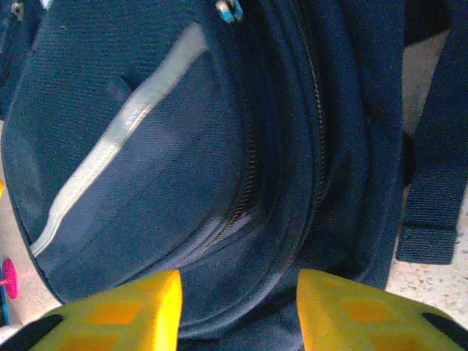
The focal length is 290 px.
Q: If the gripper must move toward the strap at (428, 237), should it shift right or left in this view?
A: right
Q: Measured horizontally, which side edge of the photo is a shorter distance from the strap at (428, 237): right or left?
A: right
